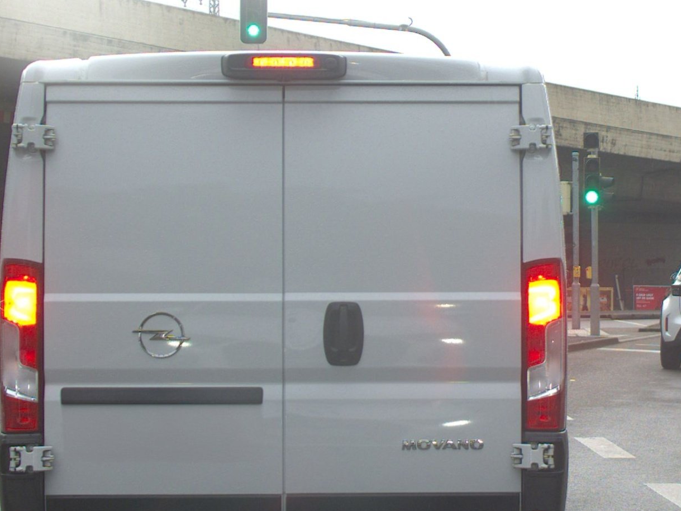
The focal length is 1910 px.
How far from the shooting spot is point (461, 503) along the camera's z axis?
21.9ft

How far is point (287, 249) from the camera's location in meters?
6.68

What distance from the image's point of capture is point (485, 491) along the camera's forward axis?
671 cm

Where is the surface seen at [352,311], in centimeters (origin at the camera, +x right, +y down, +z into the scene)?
(4, 19, 668)

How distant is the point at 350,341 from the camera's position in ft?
21.9

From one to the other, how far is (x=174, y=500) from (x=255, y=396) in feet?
1.48

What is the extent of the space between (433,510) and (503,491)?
25cm

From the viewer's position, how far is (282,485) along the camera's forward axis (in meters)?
6.71

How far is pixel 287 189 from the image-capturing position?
669 centimetres

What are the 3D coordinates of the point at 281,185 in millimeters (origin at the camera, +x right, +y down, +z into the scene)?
(-207, -244, 6722)

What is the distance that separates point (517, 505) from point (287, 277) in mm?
1129

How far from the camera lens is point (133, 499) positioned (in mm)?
6690

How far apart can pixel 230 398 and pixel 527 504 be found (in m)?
1.10

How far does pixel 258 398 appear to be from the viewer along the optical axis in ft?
22.0

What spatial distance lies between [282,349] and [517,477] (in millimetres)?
932

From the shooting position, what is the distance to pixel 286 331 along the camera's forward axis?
6.68m

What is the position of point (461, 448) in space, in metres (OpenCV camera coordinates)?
(0.42, 0.67, 6.66)

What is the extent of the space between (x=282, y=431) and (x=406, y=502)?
19.6 inches
